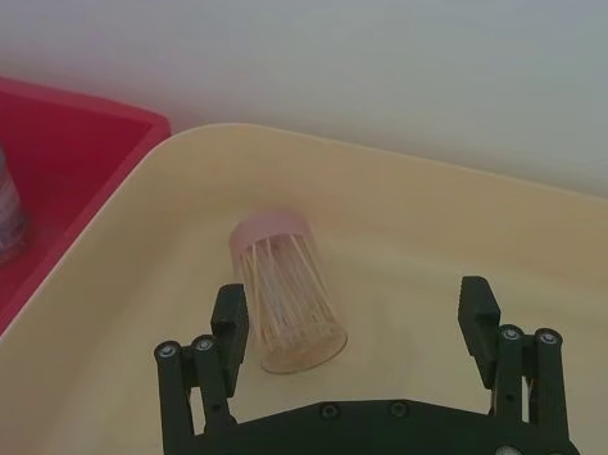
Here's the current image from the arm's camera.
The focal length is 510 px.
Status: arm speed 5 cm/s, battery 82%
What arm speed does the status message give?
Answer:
5 cm/s
Which one's nearer, the cream tray at pixel x=589, y=280 or the spot at pixel x=109, y=332?
Answer:
Of the two, the cream tray at pixel x=589, y=280 and the spot at pixel x=109, y=332, the one nearest the camera is the spot at pixel x=109, y=332.
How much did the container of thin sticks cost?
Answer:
I can't tell from the photo.
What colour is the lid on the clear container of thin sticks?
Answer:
The lid is pink.
How far does the cream tray at pixel x=589, y=280 sit from the spot at pixel x=109, y=332 (inches)?
Answer:
The distance separating the spot at pixel x=109, y=332 and the cream tray at pixel x=589, y=280 is roughly 11.5 inches.
What is the distance between the camera and the toothpick jar at pixel x=286, y=299 (inches)?
Answer:
From the lens, the toothpick jar at pixel x=286, y=299 is about 10.4 inches away.
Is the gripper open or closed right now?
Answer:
The gripper is open, with its two fingers spread apart.
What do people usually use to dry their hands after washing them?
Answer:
A towel
